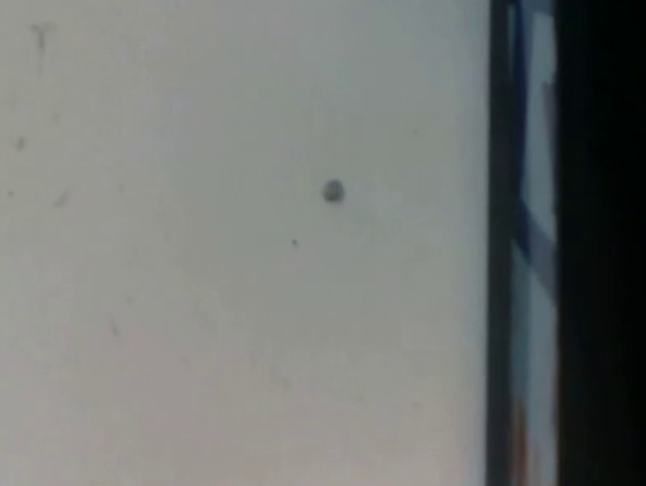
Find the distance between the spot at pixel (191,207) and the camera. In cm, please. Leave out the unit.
14.9
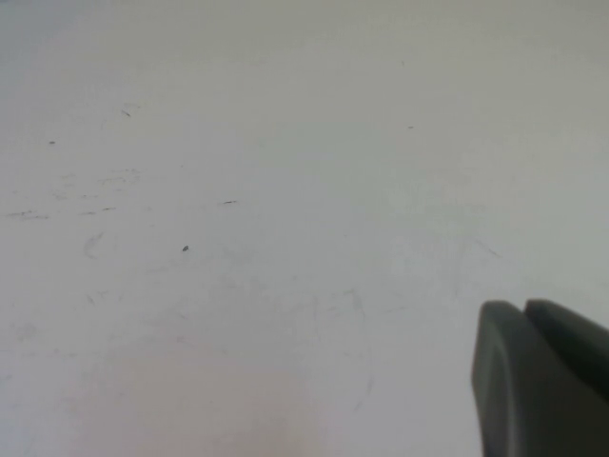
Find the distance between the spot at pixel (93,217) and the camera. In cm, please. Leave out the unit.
40.2
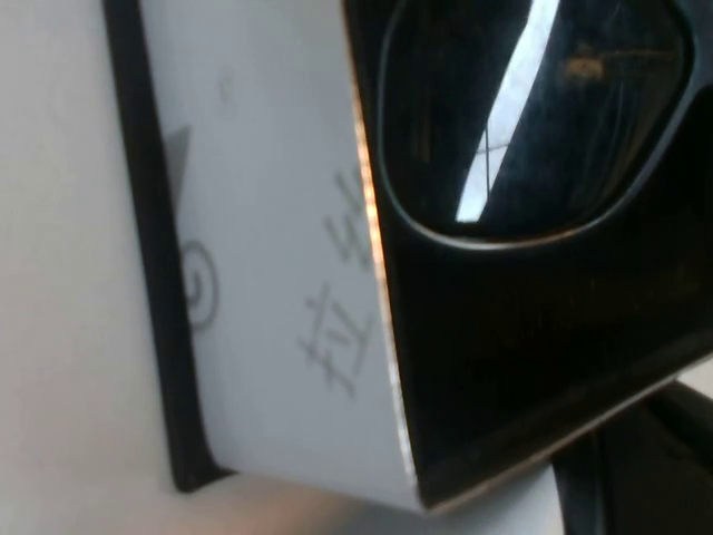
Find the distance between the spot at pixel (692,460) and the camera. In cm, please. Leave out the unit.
8.4
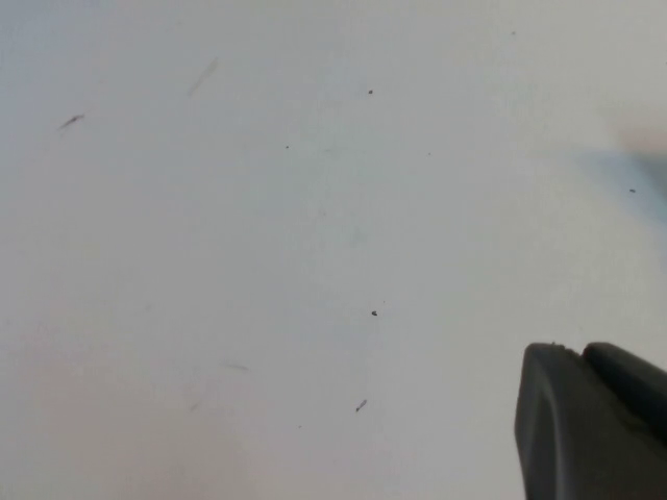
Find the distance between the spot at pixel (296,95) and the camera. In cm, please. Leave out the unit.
47.2
